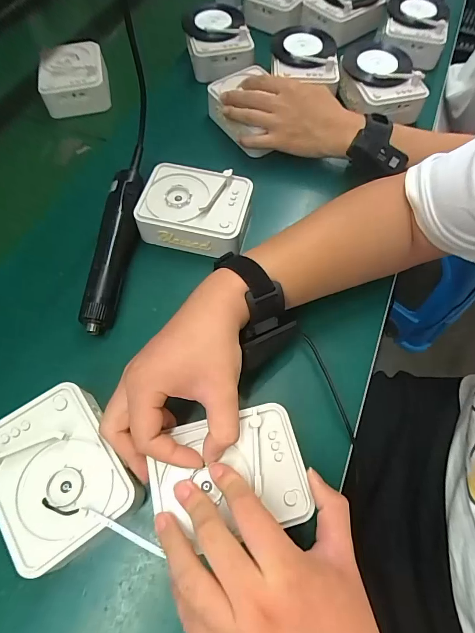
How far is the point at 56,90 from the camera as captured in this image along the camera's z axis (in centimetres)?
54.6

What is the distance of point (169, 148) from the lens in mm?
528

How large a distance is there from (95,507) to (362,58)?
657 millimetres

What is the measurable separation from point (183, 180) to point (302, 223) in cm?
16.6

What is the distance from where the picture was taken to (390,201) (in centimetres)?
36.2

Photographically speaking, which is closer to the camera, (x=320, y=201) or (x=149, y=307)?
(x=149, y=307)

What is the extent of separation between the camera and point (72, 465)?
0.301 m

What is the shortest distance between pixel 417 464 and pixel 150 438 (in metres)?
0.326

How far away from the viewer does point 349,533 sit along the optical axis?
0.265m

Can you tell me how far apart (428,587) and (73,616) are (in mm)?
347

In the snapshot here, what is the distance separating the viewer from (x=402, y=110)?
0.522m

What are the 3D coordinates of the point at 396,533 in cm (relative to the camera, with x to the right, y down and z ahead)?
(17.9, 24.6, 41.1)

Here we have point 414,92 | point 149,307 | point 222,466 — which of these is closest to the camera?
point 222,466

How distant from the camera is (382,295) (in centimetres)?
41.0

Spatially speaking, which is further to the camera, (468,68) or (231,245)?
(468,68)

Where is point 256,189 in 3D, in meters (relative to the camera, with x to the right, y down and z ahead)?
(0.027, -0.177, 0.511)

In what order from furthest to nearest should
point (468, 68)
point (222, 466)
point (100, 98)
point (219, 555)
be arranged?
point (468, 68)
point (100, 98)
point (222, 466)
point (219, 555)

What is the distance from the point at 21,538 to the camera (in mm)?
277

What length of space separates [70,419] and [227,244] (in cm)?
23.9

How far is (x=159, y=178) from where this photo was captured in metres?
0.441

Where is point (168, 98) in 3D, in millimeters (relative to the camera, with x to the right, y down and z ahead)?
(-101, -319, 531)

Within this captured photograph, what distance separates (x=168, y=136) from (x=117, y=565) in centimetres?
52.1

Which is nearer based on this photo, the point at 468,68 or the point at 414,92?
the point at 414,92
